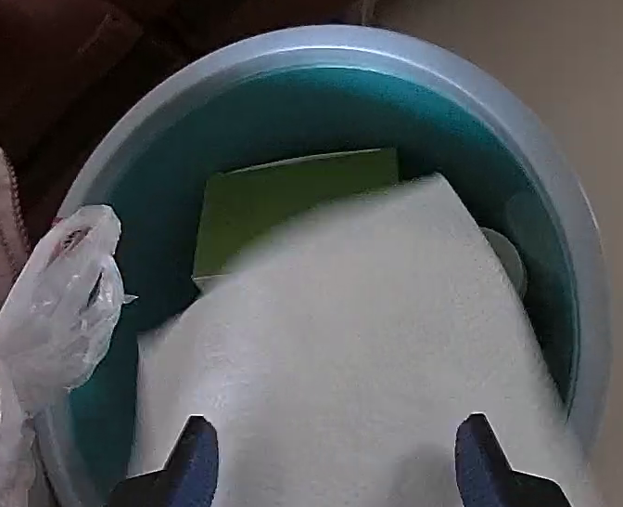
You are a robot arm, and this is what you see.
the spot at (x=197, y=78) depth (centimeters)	23
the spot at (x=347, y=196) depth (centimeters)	25
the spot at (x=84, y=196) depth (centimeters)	24
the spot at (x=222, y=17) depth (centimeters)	53
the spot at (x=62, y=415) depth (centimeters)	23
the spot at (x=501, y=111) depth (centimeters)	17
